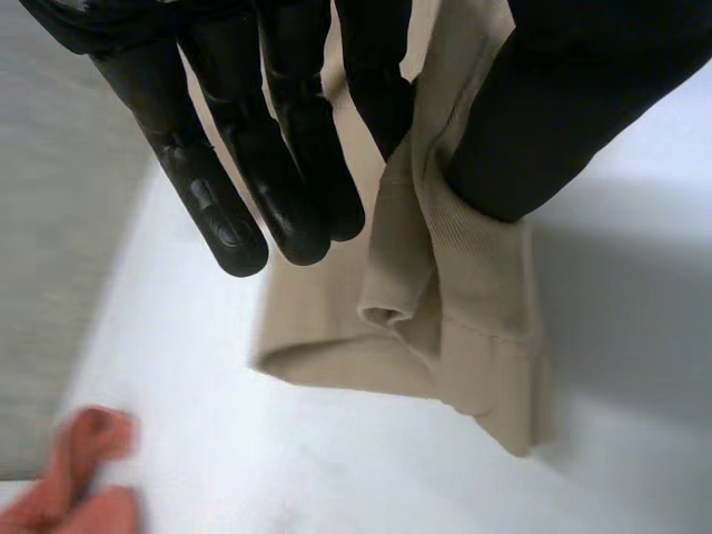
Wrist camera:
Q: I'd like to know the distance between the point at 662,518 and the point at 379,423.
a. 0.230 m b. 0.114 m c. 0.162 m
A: b. 0.114 m
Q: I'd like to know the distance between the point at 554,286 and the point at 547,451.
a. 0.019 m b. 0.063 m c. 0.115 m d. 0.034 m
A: b. 0.063 m
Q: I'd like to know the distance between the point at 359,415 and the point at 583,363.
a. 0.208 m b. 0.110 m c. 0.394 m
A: b. 0.110 m
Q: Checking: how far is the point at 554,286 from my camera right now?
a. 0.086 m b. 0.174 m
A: b. 0.174 m
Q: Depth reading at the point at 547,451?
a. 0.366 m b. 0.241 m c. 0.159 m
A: c. 0.159 m
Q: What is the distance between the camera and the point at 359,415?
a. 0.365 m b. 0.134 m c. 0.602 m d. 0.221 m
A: d. 0.221 m
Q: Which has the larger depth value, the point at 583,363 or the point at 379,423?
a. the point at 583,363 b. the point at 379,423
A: b. the point at 379,423
